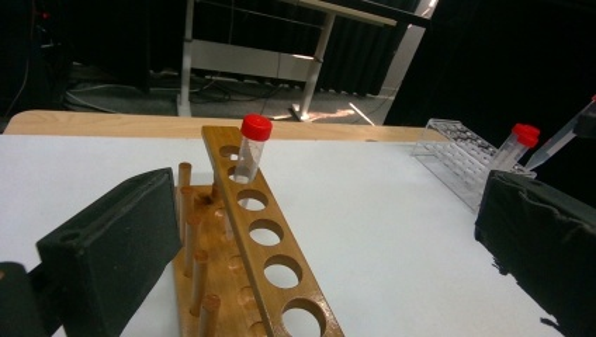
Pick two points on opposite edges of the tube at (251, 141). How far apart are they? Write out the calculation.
Real size ~ 5.4 cm
Endpoints: (238, 182), (260, 115)
Apparent size = sqrt((260 - 238)**2 + (182 - 115)**2) = 71 px
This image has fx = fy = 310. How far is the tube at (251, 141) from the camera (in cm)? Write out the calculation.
Distance from the camera = focal length * real size / apparent size = 310 * 5.4 / 71 = 23.6 cm
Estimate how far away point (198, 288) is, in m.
0.196
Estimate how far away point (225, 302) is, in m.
0.223
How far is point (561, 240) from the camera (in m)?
0.064
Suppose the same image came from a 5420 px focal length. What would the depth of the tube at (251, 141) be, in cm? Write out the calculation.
Distance from the camera = focal length * real size / apparent size = 5420 * 5.4 / 71 = 412.2 cm
